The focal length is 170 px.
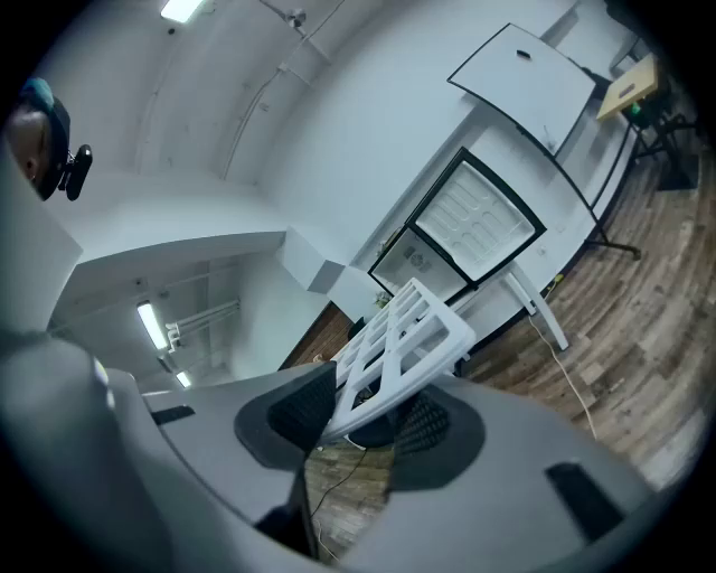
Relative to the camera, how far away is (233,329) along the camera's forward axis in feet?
9.89

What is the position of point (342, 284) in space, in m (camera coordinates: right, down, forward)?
(-0.141, 0.009, 1.523)

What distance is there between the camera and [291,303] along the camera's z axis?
2009 mm

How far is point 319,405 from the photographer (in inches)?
3.35

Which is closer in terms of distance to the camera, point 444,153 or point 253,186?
point 444,153

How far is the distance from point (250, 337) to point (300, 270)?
224.5 centimetres

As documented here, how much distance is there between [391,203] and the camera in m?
1.17

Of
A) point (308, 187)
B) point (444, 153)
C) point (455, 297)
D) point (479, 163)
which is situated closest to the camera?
point (479, 163)

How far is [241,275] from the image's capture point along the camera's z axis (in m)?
2.36

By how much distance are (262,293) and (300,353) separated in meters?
1.06

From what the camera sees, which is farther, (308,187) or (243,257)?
(243,257)

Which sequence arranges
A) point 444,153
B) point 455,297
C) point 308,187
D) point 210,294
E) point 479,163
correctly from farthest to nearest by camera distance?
point 210,294 → point 308,187 → point 444,153 → point 455,297 → point 479,163

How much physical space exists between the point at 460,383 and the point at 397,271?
109.5 cm

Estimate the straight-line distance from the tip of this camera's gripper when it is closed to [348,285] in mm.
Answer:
1395

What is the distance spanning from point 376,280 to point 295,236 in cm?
89.6

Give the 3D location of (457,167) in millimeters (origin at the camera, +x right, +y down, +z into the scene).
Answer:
(375, -444, 513)

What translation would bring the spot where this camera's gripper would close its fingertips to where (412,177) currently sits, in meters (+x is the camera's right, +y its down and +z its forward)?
(0.387, -0.805, 0.940)

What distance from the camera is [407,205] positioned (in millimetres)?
1196

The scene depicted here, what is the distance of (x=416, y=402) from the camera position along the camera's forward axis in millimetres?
72

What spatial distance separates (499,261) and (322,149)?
152.4cm

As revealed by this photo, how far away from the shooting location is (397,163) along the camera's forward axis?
3.430 feet

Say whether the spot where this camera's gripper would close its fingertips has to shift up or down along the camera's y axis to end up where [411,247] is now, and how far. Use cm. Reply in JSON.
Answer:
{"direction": "up", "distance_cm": 27.8}

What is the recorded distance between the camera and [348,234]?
1.38 meters

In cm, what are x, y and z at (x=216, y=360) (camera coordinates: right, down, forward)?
(-353.4, 192.4, 325.1)

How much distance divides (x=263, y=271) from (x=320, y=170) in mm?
1473

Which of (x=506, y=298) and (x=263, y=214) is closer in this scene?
(x=506, y=298)

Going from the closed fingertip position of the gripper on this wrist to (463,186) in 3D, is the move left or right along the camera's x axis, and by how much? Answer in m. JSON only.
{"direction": "right", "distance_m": 0.415}
